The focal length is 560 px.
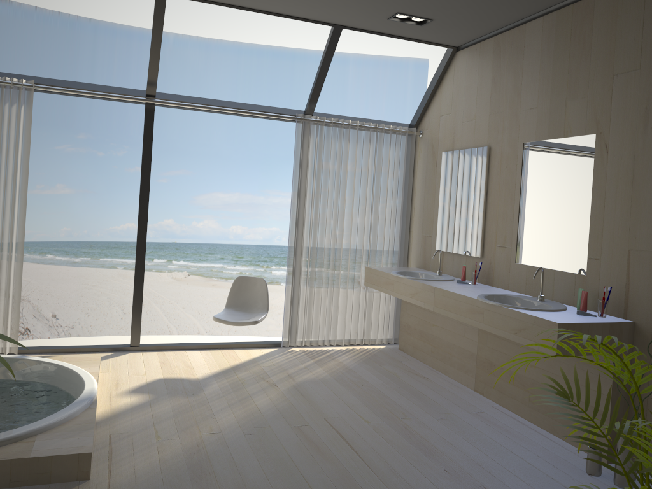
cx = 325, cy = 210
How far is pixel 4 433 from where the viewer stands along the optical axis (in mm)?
2588

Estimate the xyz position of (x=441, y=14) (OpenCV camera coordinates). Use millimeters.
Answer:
(847, -1434, 4130)

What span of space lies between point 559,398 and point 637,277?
5.21 ft

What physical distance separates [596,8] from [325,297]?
311 cm

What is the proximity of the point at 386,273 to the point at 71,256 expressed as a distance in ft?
37.1

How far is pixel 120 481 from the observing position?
8.33 ft

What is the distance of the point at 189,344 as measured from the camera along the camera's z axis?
4.86 m

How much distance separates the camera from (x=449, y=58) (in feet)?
16.3

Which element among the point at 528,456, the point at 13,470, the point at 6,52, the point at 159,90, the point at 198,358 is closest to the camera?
the point at 13,470

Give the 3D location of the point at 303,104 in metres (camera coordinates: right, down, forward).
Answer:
(-0.61, -2.89, 15.30)

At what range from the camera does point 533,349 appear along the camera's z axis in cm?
363

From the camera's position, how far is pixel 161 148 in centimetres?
1457

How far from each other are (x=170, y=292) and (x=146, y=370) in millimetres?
10950

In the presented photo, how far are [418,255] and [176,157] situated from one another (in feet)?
34.9

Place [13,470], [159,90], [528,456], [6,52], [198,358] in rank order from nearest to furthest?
[13,470], [528,456], [198,358], [6,52], [159,90]

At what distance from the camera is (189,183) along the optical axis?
14.8 meters

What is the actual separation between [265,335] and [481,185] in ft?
38.6

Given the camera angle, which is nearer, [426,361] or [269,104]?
[426,361]

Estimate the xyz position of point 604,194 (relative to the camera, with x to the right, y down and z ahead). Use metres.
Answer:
(1.65, -0.10, 3.34)

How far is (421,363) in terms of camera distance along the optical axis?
4.87 metres

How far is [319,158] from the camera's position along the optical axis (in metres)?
5.08

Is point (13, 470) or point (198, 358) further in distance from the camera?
point (198, 358)

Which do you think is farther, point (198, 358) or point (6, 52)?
point (6, 52)
